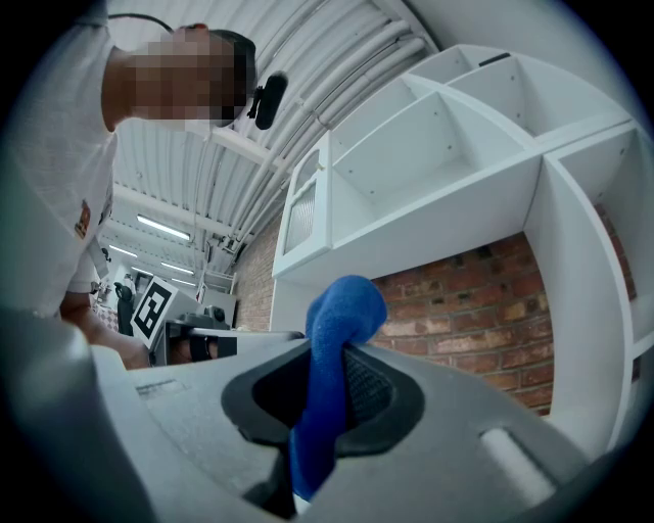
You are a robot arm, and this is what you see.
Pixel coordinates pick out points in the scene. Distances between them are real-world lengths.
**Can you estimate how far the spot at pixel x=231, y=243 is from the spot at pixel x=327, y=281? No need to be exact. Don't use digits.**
Two thousand nine hundred ninety-four millimetres.

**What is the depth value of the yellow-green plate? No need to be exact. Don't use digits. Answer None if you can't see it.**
None

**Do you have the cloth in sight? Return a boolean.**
True

